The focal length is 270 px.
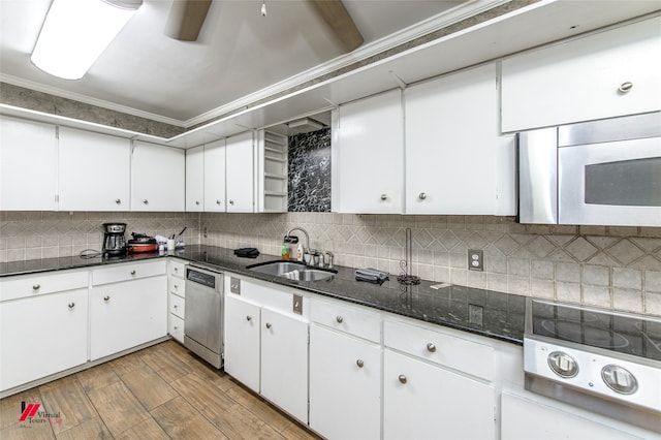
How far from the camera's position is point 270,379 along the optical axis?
1.91 meters

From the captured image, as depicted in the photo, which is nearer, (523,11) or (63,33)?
(523,11)

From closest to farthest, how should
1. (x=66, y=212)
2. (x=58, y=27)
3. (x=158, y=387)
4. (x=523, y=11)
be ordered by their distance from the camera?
(x=523, y=11) → (x=58, y=27) → (x=158, y=387) → (x=66, y=212)

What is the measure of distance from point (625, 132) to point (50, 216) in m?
4.20

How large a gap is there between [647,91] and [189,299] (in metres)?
3.27

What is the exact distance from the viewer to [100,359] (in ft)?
8.09

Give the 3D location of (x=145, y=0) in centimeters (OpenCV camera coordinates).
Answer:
(-104, -123, 150)

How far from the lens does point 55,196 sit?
242 centimetres

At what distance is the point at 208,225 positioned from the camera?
12.2 ft

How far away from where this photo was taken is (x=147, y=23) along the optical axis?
5.53ft

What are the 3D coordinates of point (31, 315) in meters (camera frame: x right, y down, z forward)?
(-2.34, 0.75, 2.10)

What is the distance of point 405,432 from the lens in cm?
132

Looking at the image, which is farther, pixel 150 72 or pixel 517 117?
pixel 150 72

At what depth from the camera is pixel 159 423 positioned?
5.90 ft

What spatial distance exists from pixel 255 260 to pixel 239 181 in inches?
32.2

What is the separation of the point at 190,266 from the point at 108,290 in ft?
2.44

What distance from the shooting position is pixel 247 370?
207 centimetres

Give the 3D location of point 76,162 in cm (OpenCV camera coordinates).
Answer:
(-241, -54, 255)

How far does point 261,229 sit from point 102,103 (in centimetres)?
211

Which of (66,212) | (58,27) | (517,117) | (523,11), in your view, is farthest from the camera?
(66,212)

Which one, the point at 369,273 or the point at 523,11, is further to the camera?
the point at 369,273

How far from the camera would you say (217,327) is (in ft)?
7.57

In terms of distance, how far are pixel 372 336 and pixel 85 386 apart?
2.44m
